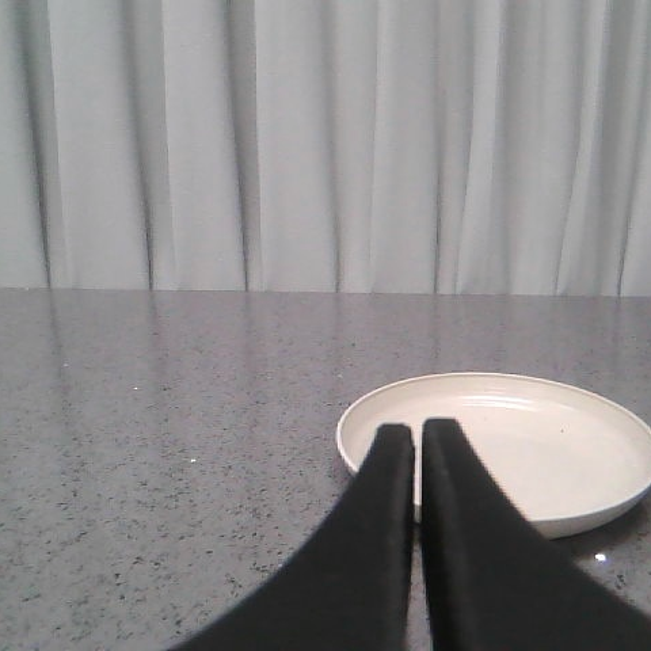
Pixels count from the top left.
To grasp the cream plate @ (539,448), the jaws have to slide right.
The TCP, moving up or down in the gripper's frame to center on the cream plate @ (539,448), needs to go 7.1 inches down.
